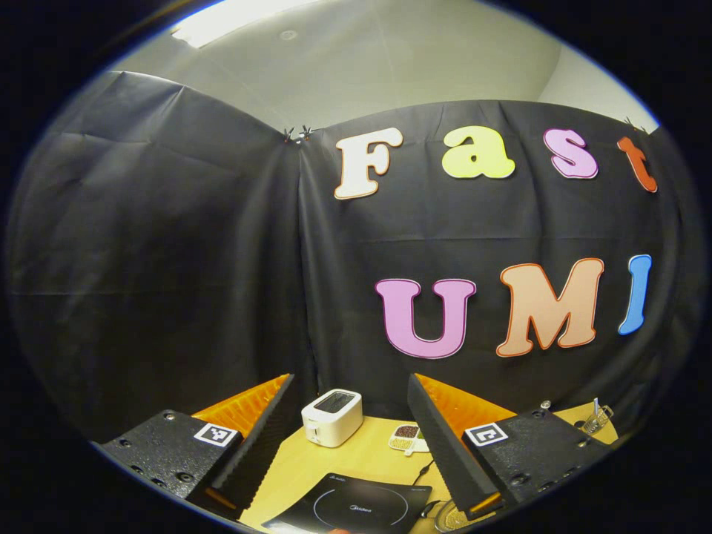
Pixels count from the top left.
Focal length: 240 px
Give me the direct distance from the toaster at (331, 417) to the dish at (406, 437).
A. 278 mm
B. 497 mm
A. 278 mm
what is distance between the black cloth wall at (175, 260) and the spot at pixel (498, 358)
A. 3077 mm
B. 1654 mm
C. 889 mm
C. 889 mm
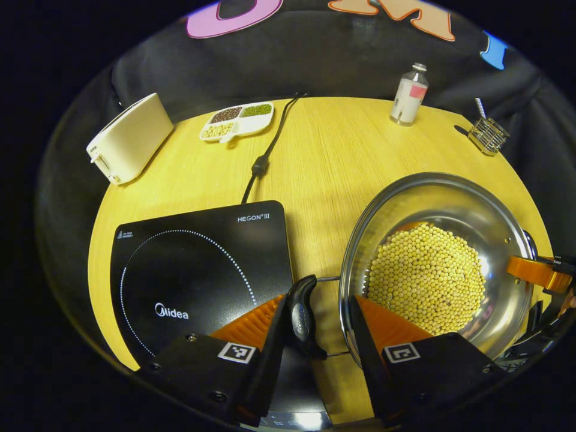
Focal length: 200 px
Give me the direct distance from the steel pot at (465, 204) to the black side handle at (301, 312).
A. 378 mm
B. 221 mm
B. 221 mm
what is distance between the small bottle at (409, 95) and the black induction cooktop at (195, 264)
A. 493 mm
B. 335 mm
A. 493 mm
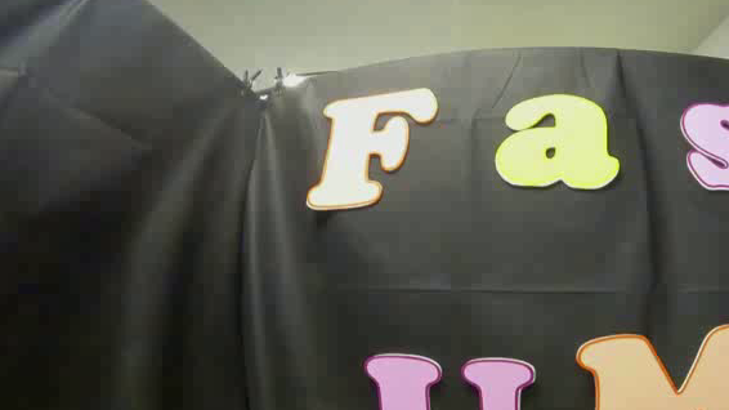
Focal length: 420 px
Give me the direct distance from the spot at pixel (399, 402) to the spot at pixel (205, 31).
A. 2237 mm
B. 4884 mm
A. 2237 mm
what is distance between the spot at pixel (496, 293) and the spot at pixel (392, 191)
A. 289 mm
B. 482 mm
A. 289 mm
